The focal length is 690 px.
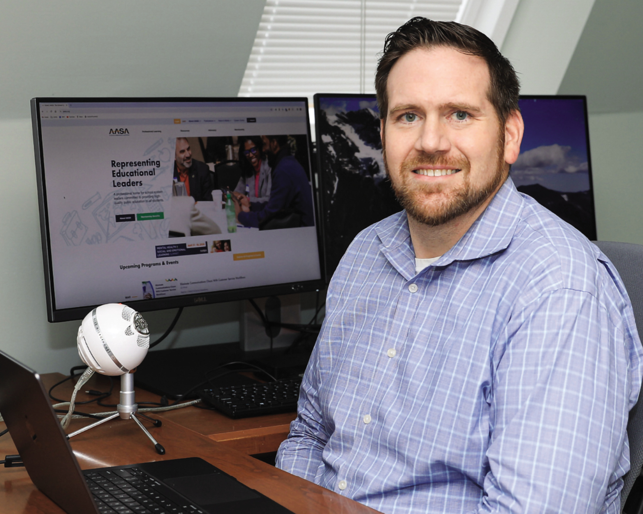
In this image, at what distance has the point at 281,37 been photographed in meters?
2.20

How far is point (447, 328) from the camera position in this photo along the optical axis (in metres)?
1.10

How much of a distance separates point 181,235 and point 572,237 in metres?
0.91

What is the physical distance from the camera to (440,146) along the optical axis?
1158mm

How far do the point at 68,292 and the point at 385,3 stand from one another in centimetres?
147

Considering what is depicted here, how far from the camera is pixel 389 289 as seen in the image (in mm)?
1256

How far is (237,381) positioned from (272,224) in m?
0.41

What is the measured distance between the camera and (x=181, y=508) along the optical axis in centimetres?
88

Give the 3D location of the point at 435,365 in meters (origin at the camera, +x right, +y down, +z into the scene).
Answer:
(0.18, 0.17, 1.09)

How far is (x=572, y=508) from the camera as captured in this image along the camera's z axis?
89 centimetres

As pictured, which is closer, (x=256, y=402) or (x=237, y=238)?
(x=256, y=402)

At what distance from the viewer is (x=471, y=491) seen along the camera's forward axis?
1031 millimetres

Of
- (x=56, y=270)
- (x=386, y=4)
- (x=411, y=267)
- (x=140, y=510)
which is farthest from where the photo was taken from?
(x=386, y=4)

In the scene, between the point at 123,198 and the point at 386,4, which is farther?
the point at 386,4

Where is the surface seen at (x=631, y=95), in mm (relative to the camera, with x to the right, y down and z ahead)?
(1169, -608, 2588)

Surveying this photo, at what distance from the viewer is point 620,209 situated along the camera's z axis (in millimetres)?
2621

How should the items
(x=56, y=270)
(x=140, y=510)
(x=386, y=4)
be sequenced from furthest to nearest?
(x=386, y=4) > (x=56, y=270) > (x=140, y=510)

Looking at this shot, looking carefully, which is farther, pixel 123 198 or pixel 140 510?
pixel 123 198

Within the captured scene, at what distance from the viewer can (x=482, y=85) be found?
1.17 metres

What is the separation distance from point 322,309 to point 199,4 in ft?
3.07

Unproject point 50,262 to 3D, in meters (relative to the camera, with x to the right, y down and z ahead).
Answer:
(-0.58, 0.01, 1.47)

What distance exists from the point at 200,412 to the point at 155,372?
27 centimetres

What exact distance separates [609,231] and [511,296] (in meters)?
1.78
